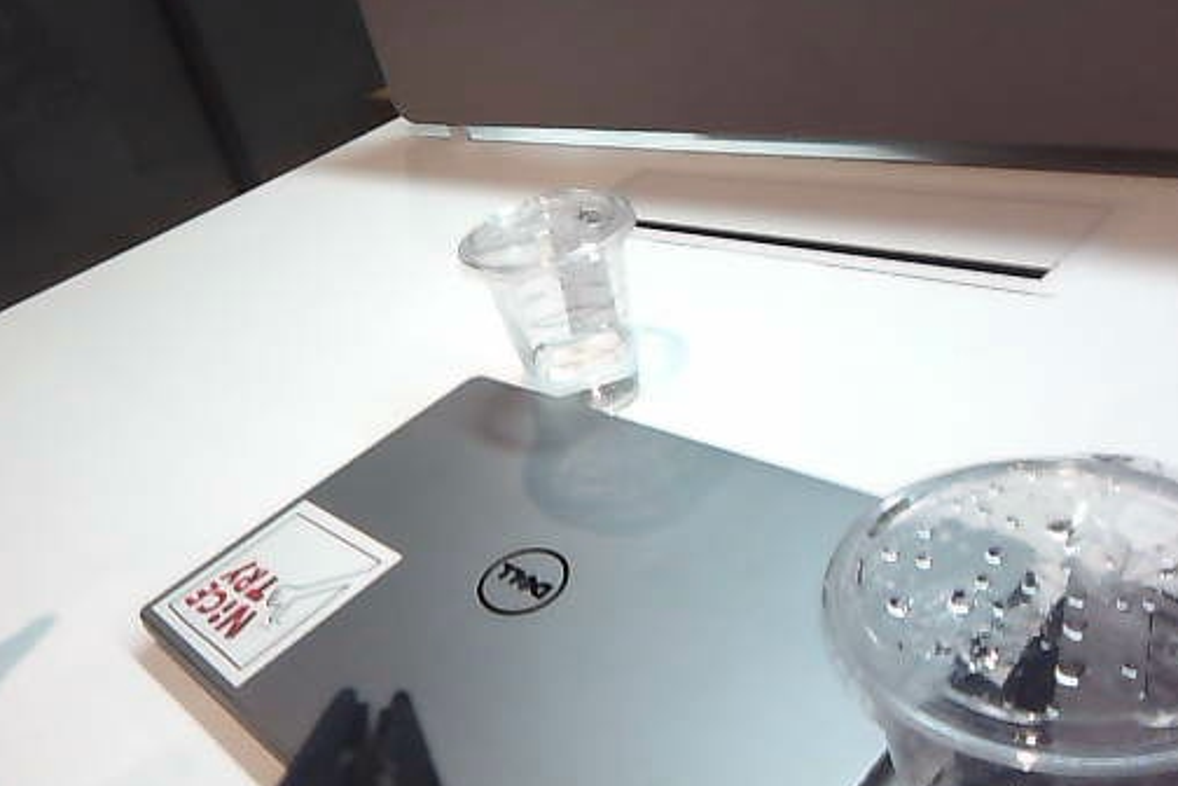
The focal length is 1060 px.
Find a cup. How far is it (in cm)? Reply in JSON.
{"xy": [550, 258], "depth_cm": 52.8}
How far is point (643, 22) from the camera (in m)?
0.871
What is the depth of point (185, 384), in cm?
79.5
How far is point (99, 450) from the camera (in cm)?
73.7
